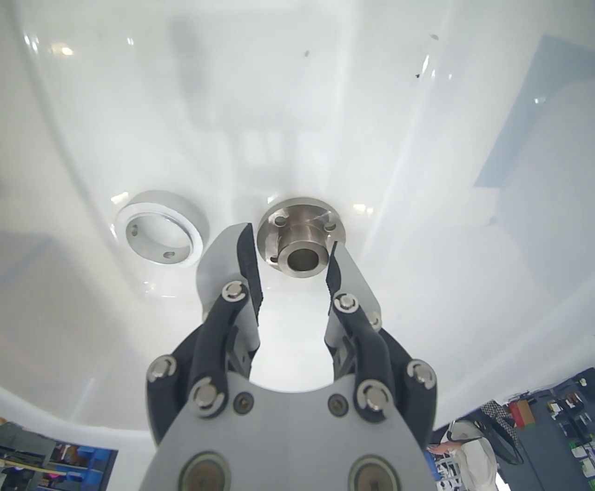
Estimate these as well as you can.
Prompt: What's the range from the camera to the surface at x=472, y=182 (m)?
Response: ~0.125 m

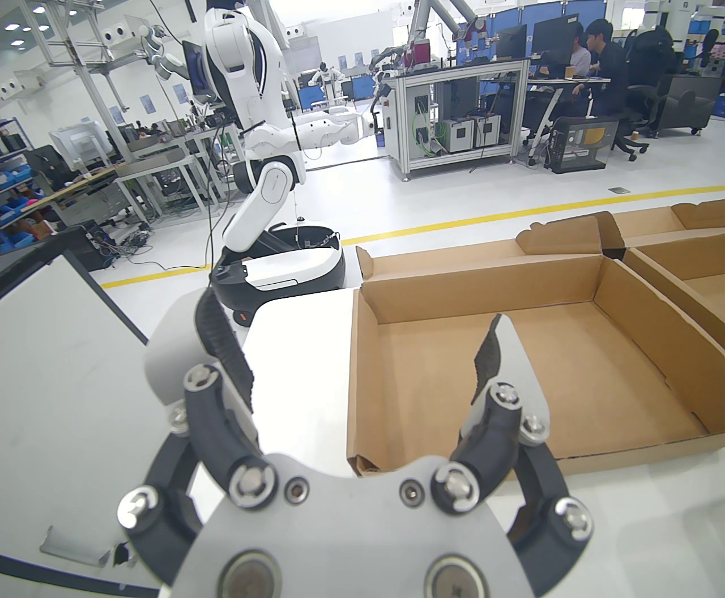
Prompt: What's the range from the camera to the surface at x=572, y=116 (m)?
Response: ~2.441 m

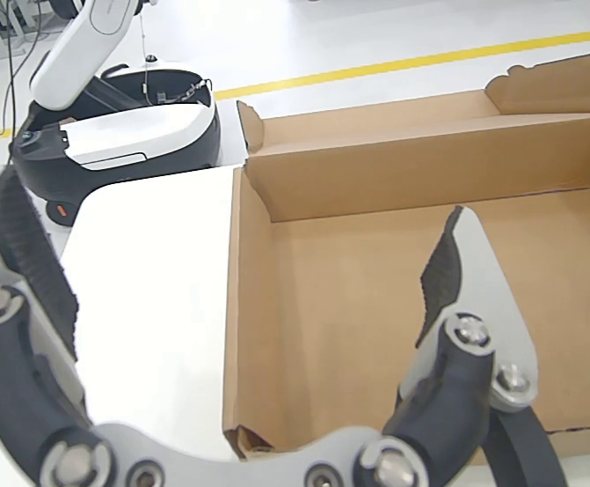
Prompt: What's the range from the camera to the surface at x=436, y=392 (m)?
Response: ~0.081 m

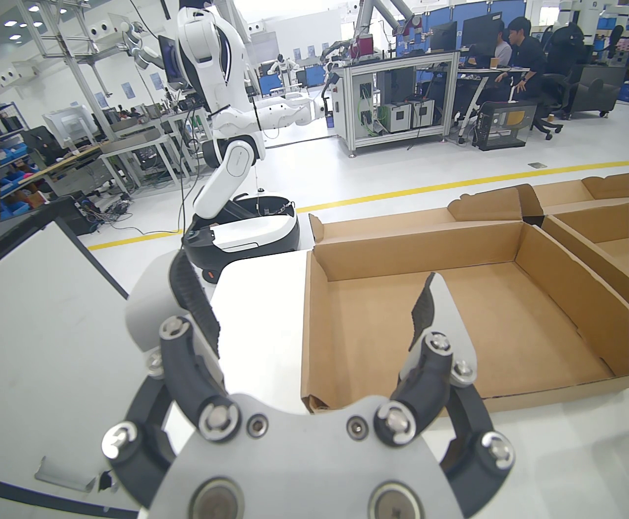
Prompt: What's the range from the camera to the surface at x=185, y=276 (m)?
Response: ~0.101 m

